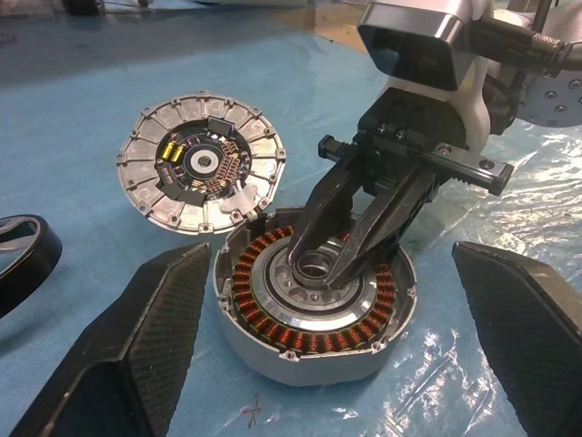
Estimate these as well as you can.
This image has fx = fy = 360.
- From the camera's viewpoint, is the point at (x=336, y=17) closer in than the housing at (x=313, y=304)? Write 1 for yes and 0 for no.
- 0
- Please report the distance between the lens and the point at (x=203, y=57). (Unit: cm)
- Roughly 49.2 cm.
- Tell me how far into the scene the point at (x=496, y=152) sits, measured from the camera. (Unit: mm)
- The camera is 337 mm from the point at (x=496, y=152).
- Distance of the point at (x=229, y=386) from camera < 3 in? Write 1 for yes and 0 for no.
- 0
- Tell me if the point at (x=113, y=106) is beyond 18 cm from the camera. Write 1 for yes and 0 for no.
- 1
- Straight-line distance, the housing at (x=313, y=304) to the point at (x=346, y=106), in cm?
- Estimated: 29.6 cm.
